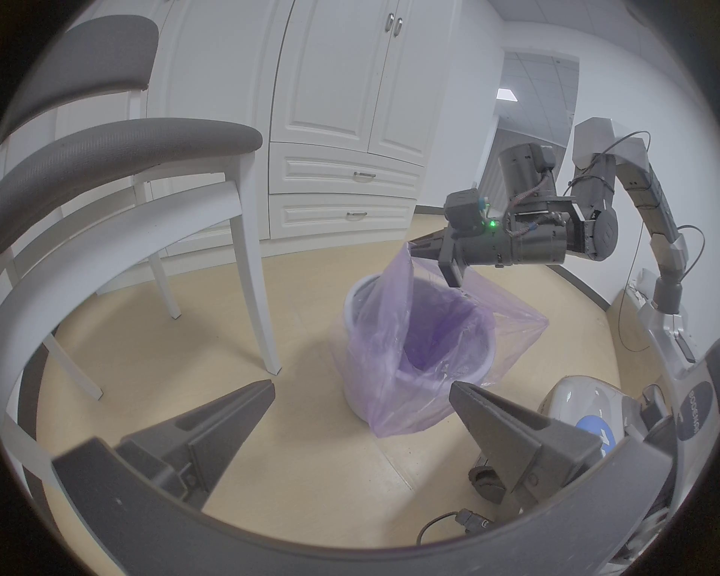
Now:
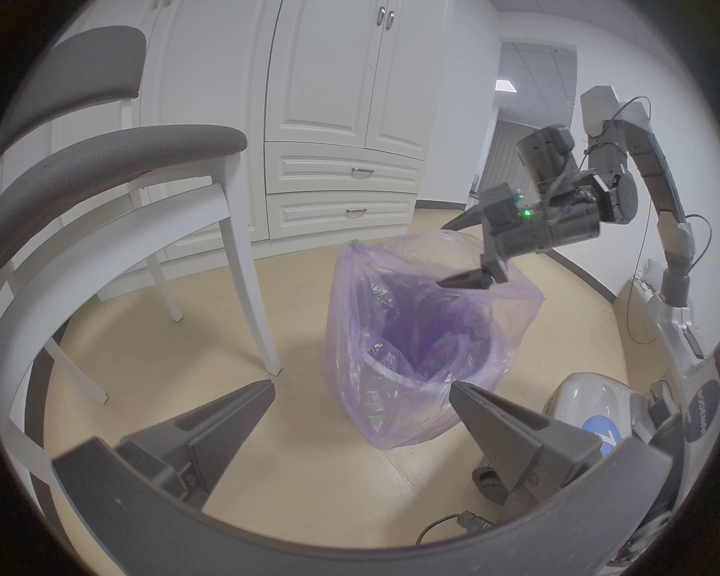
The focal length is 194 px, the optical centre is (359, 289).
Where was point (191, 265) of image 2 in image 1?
[191, 262]
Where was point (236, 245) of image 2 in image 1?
[246, 243]
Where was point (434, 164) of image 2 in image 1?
[434, 170]
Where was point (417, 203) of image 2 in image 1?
[417, 208]
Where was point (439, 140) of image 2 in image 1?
[439, 147]
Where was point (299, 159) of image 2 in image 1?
[302, 160]
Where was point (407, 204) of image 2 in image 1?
[406, 209]
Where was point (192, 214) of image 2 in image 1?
[206, 209]
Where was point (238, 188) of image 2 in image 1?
[251, 186]
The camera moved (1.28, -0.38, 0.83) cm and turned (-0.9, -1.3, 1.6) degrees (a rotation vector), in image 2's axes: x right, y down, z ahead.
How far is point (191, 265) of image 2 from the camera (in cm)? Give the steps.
In image 1: (191, 262)
Lens distortion: too large to triangulate
Depth ~ 59.5 cm
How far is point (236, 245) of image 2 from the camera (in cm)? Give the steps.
In image 1: (246, 243)
Lens distortion: too large to triangulate
Depth ~ 20.5 cm
